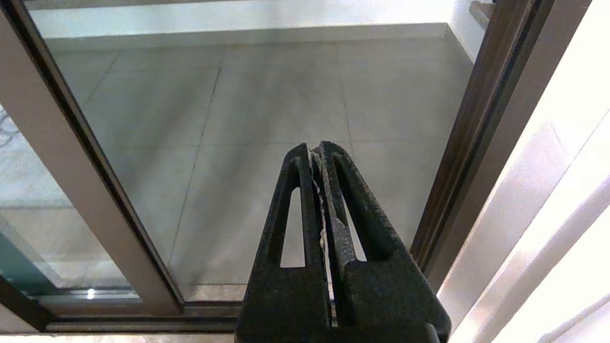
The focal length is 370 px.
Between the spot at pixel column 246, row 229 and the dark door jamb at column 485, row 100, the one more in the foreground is the dark door jamb at column 485, row 100.
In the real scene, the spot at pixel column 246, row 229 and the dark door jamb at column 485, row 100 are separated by 2.9 ft, point to point.
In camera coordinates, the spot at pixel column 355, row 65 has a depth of 6.0 ft.
